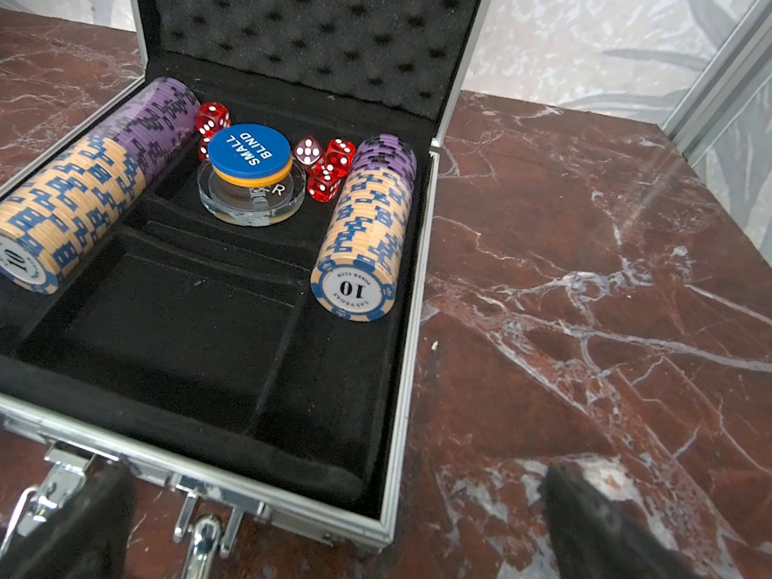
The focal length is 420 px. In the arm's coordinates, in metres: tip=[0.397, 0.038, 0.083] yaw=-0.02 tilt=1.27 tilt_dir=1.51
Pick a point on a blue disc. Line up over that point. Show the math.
Blue disc: at (246, 149)
Going straight down, the gripper lands at: (309, 562)
Offset right in the picture: about -0.049 m
Offset up in the picture: about 0.182 m
Picture right, in the arm's axes = (cos(yaw), sin(yaw)) = (cos(-0.02), sin(-0.02)) = (1.000, -0.020)
Picture up, in the arm's axes = (-sin(yaw), cos(yaw)) = (0.020, 1.000)
Move = offset right * picture right + offset up * picture up = -0.049 * (1.000, -0.020) + 0.182 * (0.020, 1.000) = (-0.045, 0.183) m
New position = tip + move = (0.397, 0.038) + (-0.045, 0.183) = (0.352, 0.221) m
Distance to move = sqrt((-0.045)^2 + 0.183^2) = 0.188 m
Lined up to begin with (within 0.02 m)? 0.188 >= 0.02, so no
